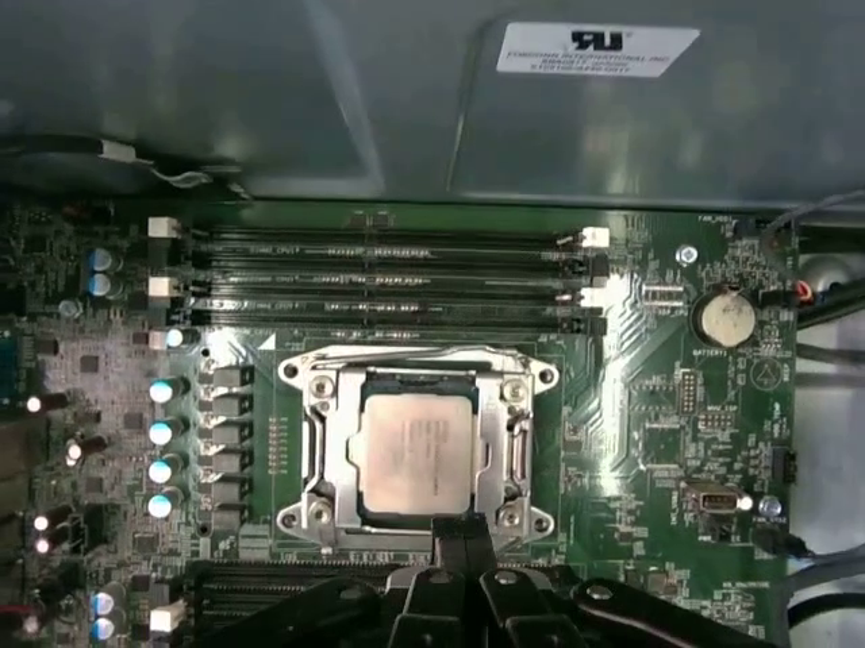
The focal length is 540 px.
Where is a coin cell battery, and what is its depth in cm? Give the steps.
Pixel: (723, 319)
Opposite edges: (695, 319), (756, 319)
Apparent size = 756 - 695 = 61 px
Real size ≈ 2.3 cm
Depth = focal length × real size / apparent size = 540 × 2.3 / 61 = 20.4 cm
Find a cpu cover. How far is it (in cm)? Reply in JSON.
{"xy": [415, 393], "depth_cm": 19.3}
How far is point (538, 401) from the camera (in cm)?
20.0
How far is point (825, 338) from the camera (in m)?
0.218
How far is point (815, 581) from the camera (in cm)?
17.7
